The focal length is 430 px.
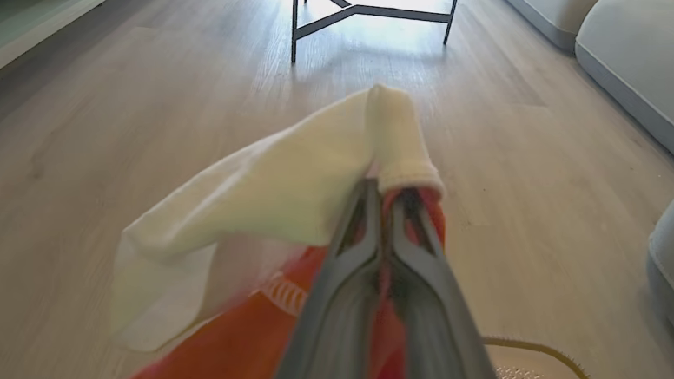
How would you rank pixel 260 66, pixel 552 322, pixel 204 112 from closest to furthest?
pixel 552 322
pixel 204 112
pixel 260 66

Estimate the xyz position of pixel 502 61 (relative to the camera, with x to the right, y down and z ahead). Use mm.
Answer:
(686, -537, 1660)

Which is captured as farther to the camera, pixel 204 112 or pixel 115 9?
pixel 115 9

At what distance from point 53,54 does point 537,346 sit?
1554 millimetres

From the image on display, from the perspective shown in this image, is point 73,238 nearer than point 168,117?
Yes

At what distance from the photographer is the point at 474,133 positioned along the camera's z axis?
3.992ft

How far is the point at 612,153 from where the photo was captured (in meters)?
1.174

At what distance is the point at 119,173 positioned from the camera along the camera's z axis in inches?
39.27

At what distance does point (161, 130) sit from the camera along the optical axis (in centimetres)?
112.7

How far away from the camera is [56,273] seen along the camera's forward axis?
2.622ft

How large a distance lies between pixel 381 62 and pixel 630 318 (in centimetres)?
114.2

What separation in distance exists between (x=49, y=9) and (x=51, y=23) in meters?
0.057

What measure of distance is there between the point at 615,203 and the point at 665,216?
1.089ft

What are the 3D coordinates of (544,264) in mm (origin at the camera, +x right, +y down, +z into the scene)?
(424, 156, 849)

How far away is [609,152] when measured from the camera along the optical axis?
1180 millimetres

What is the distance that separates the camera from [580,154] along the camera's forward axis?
1164mm

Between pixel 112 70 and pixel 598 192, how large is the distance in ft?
4.730

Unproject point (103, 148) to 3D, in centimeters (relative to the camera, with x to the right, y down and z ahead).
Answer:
(-54.0, -10.0, 106.0)

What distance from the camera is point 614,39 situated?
138.1 centimetres

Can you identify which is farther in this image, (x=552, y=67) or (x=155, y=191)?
(x=552, y=67)

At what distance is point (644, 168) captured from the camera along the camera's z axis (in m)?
1.127

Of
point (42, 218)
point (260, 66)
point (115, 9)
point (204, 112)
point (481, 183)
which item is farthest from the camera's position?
point (115, 9)

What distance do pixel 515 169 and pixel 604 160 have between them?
0.310m
